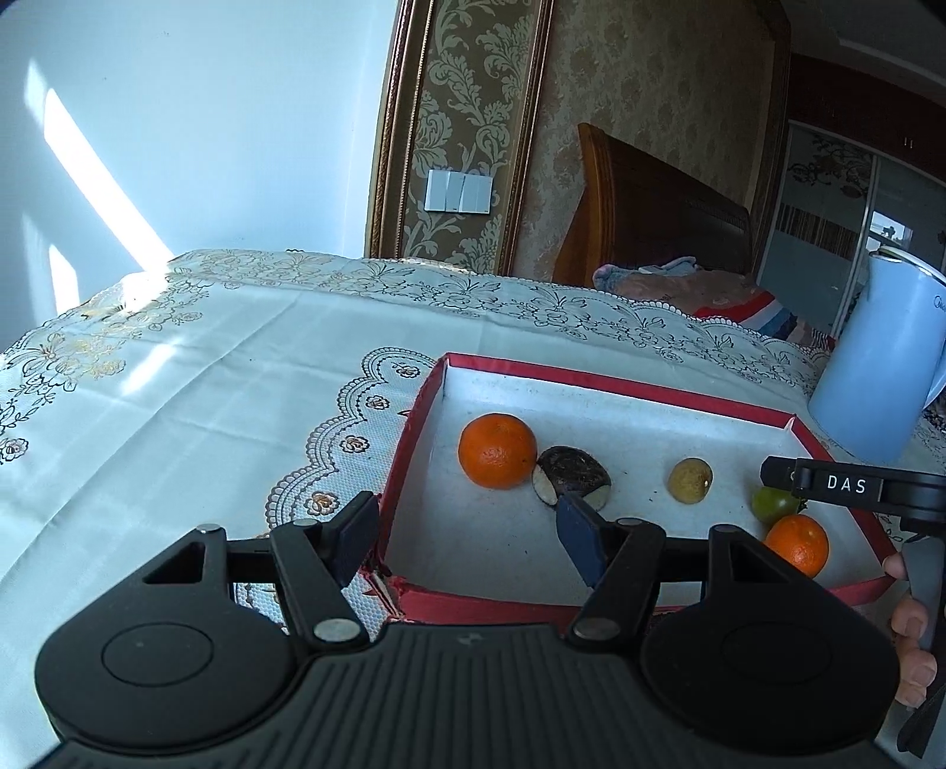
**If a bug swapped left and right in a detector, which object would it wrongly call the right one, the orange located at 498,451 or the green tomato located at 773,503?**
The orange

**Is the orange located at 498,451's pixel column index in the image higher than the small tan fruit located at 690,481's?**
No

**Of the two sideways gaps around the red-rimmed white tray located at 621,388, is the gap to the left border the smaller one?**
No

**If you push the red-rimmed white tray located at 621,388 toward the centre of the photo, on which side of it are you, left or right?**
Right

**Suppose someone rolled the green tomato located at 773,503 directly at the dark brown fruit located at 572,477. Would it head toward the left or right of the photo?**
Left

